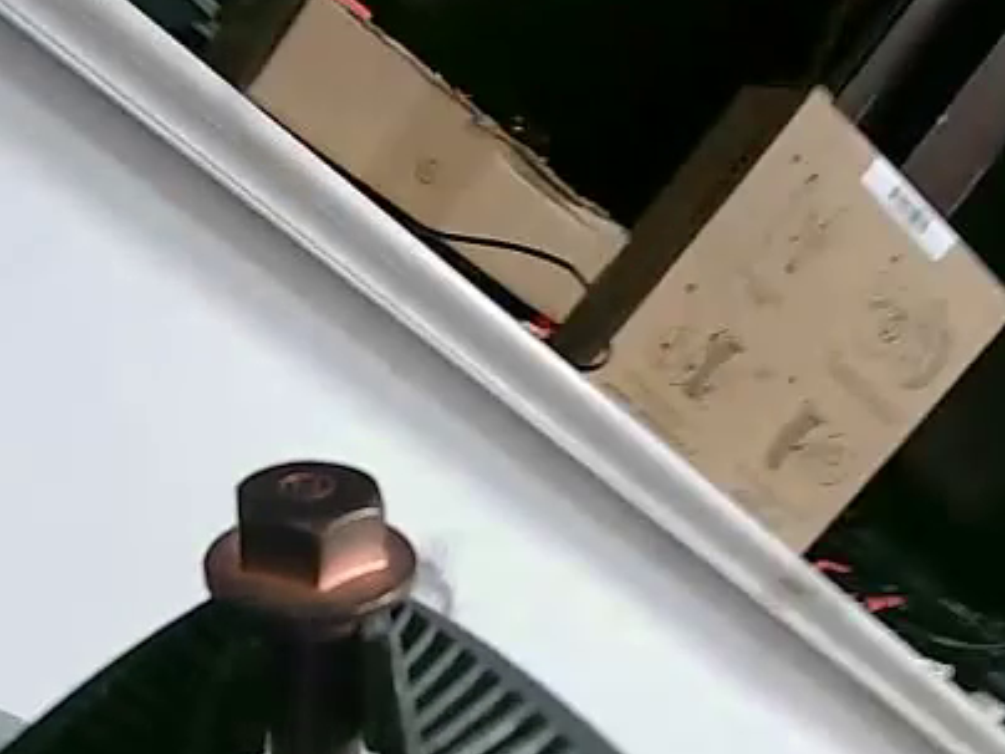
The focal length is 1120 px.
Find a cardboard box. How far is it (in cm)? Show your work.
Pixel: (807, 307)
Opposite edges: (662, 197), (921, 418)
Apparent size = sqrt((921 - 662)^2 + (418 - 197)^2) = 340 px
Physical size: about 18.8 cm
Depth = focal length * physical size / apparent size = 1120 * 18.8 / 340 = 61.9 cm
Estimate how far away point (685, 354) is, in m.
0.567
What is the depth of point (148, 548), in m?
0.480
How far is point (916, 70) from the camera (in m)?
0.651
